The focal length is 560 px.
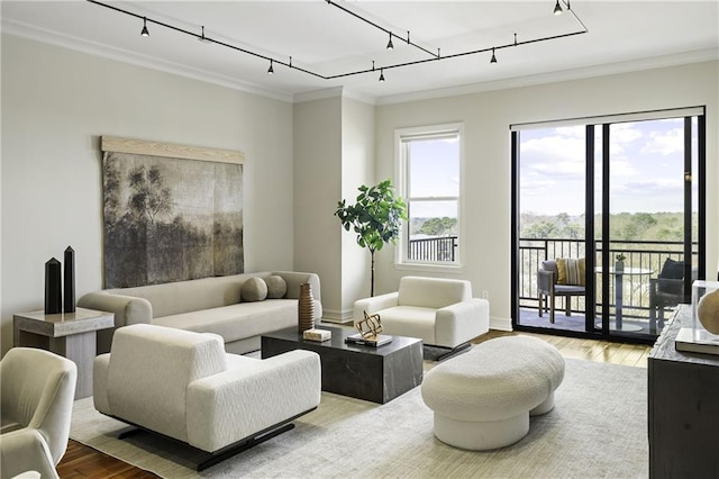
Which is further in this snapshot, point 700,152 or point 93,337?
point 700,152

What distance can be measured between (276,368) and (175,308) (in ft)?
8.74

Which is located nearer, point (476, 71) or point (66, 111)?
point (66, 111)

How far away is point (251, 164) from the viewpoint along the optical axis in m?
6.62

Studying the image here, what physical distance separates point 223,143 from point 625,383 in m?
4.64

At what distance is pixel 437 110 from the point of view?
22.5ft

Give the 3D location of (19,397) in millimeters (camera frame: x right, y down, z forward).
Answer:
(-1288, 598, 2109)

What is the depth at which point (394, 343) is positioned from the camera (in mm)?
4203

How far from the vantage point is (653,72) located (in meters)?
5.51

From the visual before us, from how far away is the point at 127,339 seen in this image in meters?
3.04

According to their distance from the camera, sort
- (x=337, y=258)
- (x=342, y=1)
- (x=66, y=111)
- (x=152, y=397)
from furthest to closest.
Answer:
1. (x=337, y=258)
2. (x=66, y=111)
3. (x=342, y=1)
4. (x=152, y=397)

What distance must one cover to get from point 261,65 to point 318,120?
1335 millimetres

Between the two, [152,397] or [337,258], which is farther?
[337,258]

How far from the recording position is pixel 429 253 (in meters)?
7.14

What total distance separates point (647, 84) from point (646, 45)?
55 cm

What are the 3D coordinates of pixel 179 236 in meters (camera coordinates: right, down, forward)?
(-1.86, -0.03, 5.75)

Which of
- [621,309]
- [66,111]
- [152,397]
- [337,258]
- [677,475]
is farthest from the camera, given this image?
[337,258]

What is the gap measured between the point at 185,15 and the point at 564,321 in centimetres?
486

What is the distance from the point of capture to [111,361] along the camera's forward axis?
313 cm

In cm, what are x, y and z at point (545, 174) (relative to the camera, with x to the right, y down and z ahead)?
(208, -72, 624)

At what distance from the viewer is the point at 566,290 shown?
20.1 feet

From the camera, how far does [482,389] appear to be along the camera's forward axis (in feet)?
9.93

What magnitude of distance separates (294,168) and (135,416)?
4.62 meters
